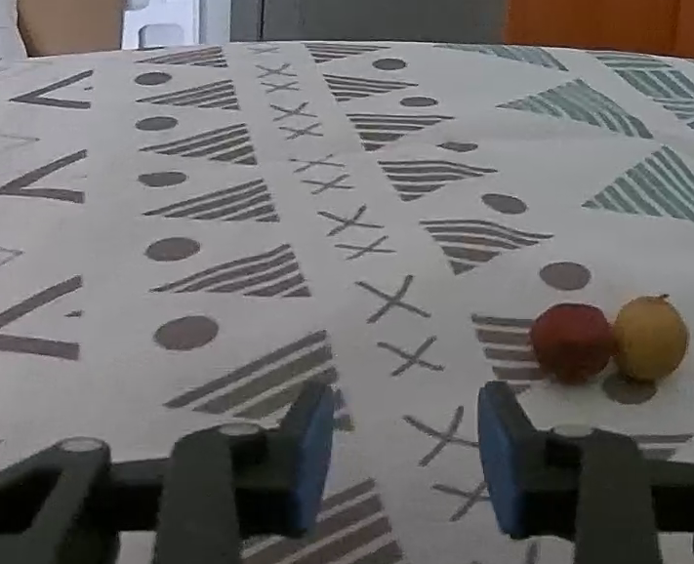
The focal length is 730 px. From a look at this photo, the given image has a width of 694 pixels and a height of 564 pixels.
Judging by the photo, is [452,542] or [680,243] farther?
[680,243]

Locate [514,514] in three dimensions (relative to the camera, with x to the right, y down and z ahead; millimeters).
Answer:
(23, 33, 98)

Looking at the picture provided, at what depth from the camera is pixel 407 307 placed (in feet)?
0.723

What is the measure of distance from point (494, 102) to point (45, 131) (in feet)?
0.702

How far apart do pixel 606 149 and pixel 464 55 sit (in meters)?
0.117

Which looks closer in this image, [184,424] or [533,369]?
[184,424]

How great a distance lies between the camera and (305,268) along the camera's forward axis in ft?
0.764

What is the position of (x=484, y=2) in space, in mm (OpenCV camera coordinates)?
(316, -652, 1589)

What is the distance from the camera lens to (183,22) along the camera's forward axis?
4.858 feet

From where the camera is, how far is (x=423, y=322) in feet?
0.716

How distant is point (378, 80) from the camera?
0.361 m

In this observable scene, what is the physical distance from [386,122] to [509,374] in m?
0.153

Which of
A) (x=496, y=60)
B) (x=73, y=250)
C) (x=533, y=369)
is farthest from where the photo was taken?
(x=496, y=60)

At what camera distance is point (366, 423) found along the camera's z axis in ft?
0.630

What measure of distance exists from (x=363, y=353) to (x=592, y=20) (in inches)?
20.63

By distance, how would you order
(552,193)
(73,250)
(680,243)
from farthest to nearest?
(552,193)
(680,243)
(73,250)

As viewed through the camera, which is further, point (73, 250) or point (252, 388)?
point (73, 250)

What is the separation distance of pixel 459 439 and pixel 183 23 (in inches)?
58.13

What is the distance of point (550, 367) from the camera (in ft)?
0.673

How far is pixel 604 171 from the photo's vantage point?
302 mm

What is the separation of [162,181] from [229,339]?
3.73 inches

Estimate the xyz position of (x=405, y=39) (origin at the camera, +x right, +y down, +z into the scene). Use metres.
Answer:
(0.130, -0.558, 1.610)

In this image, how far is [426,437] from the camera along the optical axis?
0.625 feet
